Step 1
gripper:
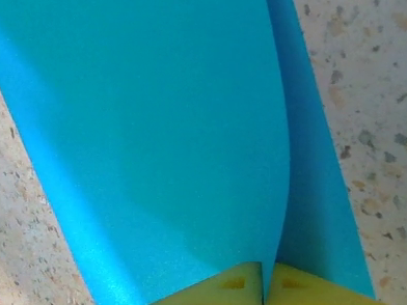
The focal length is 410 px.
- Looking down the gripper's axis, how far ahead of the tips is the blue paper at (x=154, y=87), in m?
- About 0.021 meters, forward only.
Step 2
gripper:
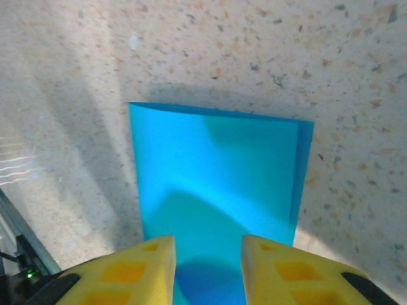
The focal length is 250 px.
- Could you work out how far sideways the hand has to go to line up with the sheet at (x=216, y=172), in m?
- Roughly 0.004 meters right.
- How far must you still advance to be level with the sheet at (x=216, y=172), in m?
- Something like 0.029 meters.
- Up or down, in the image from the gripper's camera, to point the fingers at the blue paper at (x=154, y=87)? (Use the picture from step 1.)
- Go up.
